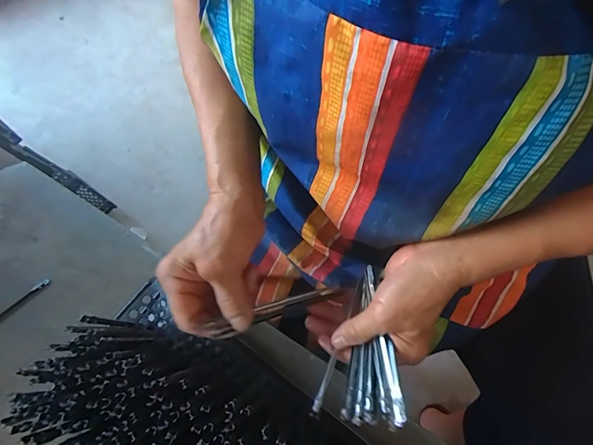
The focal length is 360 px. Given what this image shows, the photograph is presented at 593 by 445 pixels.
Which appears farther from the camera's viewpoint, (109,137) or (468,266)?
(109,137)

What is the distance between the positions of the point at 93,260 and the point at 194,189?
695 millimetres

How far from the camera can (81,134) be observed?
1.270m

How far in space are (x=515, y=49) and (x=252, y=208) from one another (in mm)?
204

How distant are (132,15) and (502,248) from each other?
1571mm

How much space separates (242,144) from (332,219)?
0.332 ft

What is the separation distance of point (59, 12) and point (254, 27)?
1638 millimetres

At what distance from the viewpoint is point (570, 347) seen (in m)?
0.369

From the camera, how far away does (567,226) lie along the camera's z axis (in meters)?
0.254

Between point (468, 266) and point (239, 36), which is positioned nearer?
point (239, 36)

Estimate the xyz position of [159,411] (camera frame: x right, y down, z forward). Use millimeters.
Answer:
(-97, 136, 265)

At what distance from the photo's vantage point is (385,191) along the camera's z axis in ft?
0.901

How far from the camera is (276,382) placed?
328 mm

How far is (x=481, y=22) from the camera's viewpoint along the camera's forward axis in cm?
14.8

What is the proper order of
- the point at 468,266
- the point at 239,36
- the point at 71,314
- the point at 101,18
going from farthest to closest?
1. the point at 101,18
2. the point at 71,314
3. the point at 468,266
4. the point at 239,36

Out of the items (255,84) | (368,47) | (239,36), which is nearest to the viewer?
(368,47)

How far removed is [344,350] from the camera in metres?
0.309

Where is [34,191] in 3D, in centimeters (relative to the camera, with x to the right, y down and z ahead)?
(-35.5, -4.2, 51.4)

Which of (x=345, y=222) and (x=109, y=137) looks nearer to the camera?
(x=345, y=222)

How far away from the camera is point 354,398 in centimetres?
28.0

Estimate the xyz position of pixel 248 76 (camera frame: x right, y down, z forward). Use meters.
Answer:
(-0.031, -0.097, 0.241)

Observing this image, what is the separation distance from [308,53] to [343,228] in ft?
0.502

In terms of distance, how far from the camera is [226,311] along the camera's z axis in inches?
11.27
